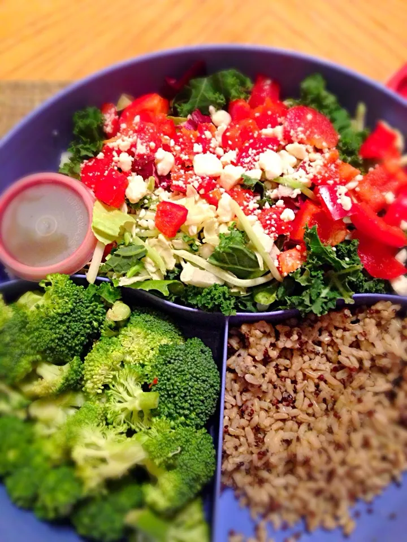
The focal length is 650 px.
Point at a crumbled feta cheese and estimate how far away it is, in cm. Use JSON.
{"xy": [198, 276], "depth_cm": 33.6}
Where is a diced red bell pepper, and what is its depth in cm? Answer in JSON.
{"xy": [309, 127], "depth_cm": 35.3}
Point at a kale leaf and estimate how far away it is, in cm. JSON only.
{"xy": [336, 116], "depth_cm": 36.3}
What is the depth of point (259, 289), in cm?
34.2
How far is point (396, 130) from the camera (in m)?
0.355
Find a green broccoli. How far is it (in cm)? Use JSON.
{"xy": [177, 466], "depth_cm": 31.0}
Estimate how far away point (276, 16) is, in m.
0.408
